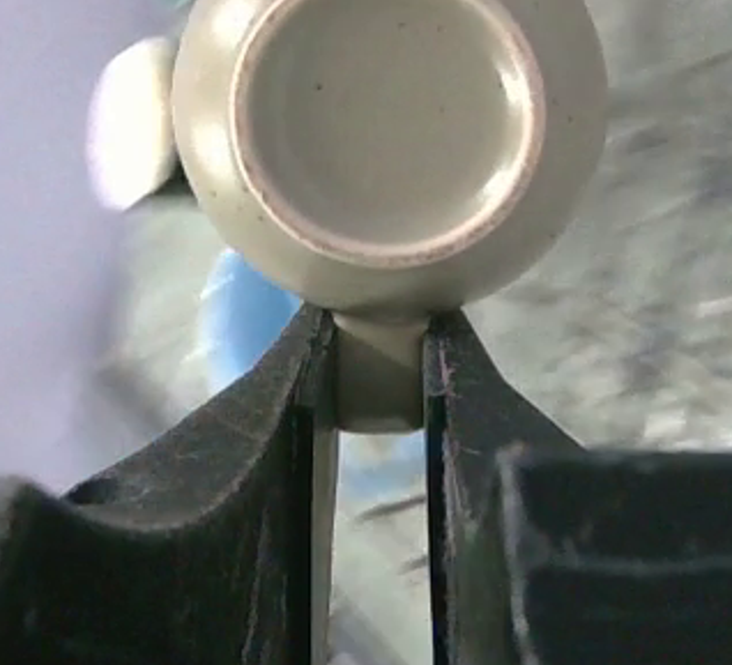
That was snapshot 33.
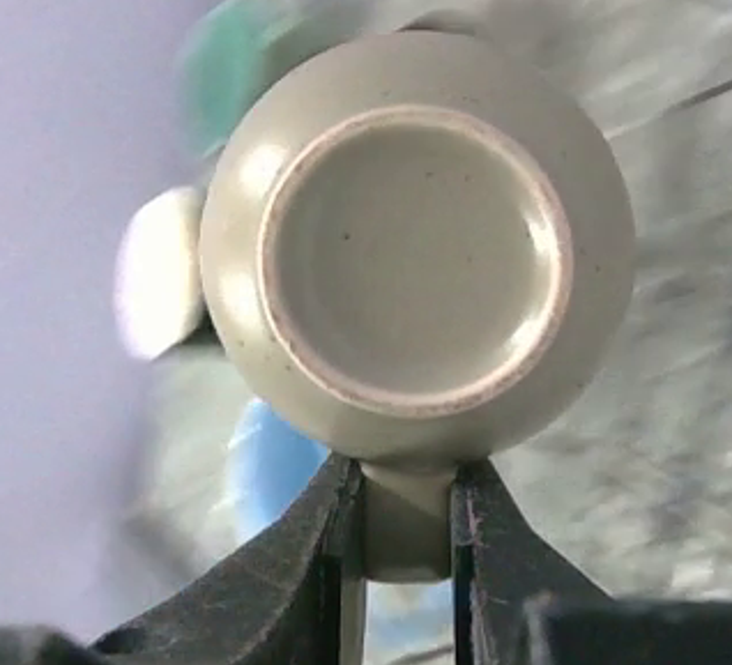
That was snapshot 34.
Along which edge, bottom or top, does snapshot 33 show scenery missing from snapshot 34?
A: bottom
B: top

A

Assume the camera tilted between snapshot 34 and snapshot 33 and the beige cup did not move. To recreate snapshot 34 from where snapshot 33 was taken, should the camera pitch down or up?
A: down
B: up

B

